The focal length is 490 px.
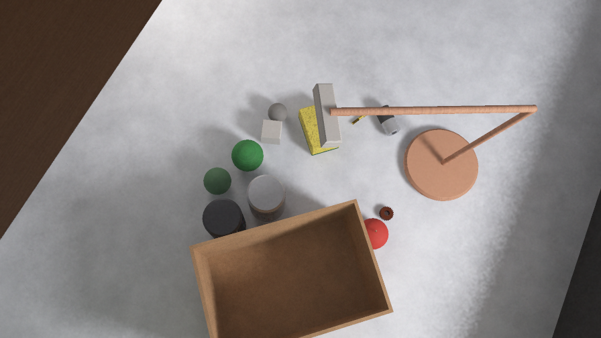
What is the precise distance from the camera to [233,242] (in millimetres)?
890

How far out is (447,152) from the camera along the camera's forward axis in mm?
1055

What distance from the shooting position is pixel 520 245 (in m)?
1.02

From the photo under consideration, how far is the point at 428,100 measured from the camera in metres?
1.11

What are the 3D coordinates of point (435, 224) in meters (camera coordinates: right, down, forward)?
(0.284, 0.116, 1.029)

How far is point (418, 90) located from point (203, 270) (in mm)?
617

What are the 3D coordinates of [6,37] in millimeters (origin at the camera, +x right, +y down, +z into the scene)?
(-1227, -550, 2041)

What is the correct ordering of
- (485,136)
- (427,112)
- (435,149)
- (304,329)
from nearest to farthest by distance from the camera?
(427,112), (485,136), (304,329), (435,149)

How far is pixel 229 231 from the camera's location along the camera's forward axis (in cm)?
89.8

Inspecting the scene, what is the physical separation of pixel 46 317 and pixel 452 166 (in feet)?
2.87

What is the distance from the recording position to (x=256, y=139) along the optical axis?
41.93 inches

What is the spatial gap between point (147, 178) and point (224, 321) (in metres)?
0.34

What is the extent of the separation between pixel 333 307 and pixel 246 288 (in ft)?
0.58

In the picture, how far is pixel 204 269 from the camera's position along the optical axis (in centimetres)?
90.7

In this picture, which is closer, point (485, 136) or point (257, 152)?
point (485, 136)

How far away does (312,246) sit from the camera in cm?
100.3

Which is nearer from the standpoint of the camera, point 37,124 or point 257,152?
point 257,152
